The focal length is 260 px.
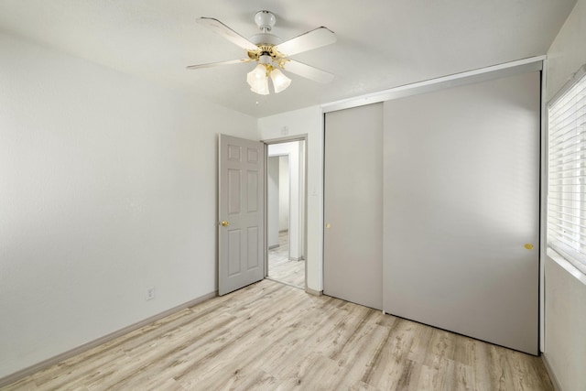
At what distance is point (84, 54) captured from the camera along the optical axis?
6.80 feet

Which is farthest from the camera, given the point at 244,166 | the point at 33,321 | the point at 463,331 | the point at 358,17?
the point at 244,166

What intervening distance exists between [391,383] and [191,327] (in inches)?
72.8

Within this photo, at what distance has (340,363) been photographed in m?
2.02

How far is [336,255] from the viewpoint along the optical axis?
321 centimetres

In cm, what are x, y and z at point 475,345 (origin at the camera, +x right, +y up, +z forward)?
(159, -131, 223)

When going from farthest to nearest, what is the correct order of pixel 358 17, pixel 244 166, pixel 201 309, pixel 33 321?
pixel 244 166 → pixel 201 309 → pixel 33 321 → pixel 358 17

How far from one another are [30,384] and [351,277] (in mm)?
2871

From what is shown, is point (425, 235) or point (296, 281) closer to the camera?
point (425, 235)

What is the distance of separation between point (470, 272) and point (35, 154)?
370 centimetres

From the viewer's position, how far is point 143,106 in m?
2.54

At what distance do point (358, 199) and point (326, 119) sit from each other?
109cm

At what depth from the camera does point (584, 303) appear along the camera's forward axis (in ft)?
4.46

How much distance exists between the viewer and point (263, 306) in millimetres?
2988

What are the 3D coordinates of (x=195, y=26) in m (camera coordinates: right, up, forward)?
(-0.65, 1.12, 1.70)

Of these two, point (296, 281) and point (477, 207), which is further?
point (296, 281)

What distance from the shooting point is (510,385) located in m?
1.78

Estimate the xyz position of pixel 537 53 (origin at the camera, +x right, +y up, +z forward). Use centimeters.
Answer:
(191, 111, 200)

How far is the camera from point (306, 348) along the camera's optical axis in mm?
2211

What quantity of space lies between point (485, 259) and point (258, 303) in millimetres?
2364

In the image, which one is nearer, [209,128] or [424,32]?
[424,32]

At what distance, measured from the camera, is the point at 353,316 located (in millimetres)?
2768

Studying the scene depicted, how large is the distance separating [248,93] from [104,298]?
2.45 metres
